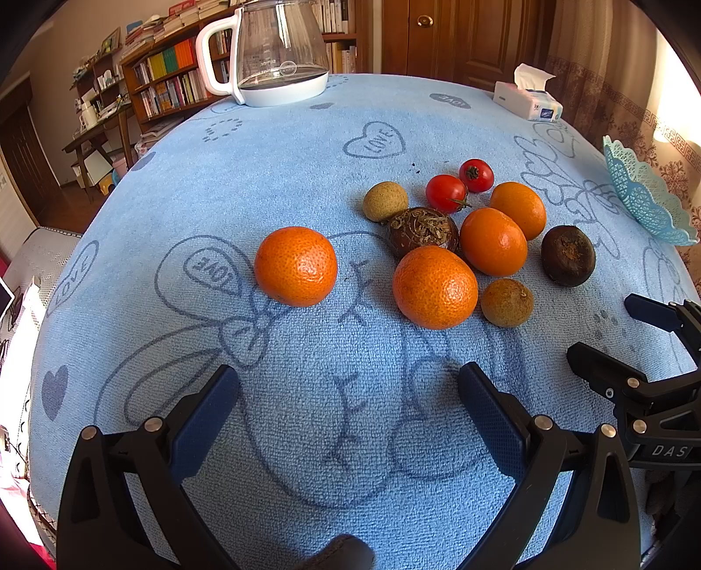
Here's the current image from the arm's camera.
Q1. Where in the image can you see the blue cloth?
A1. [306, 166]

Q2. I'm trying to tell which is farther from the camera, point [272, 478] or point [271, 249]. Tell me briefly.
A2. Of the pair point [272, 478] and point [271, 249], the one farther out is point [271, 249].

